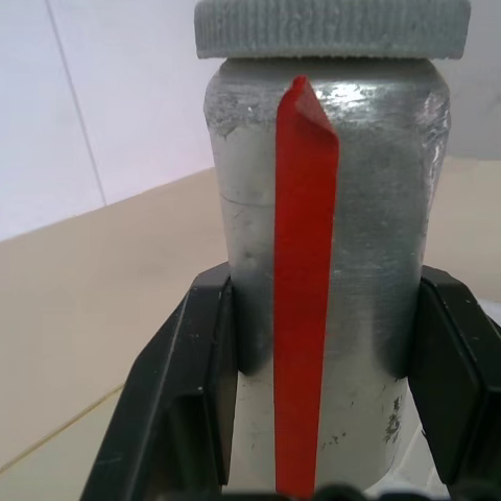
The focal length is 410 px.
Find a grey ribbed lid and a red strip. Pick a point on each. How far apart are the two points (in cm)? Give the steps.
Grey ribbed lid: at (233, 28), depth ~ 6.0 cm
Red strip: at (305, 343), depth ~ 7.0 cm
Offset across the image ~ 5.0 cm
Depth offset = 7.0 - 6.0 = 1.0 cm
Distance = sqrt(offset across the image**2 + depth offset**2) = sqrt(5.0**2 + 1.0**2) = 5.1 cm
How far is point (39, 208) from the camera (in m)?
0.573
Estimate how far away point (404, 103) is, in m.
0.062
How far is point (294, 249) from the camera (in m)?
0.064
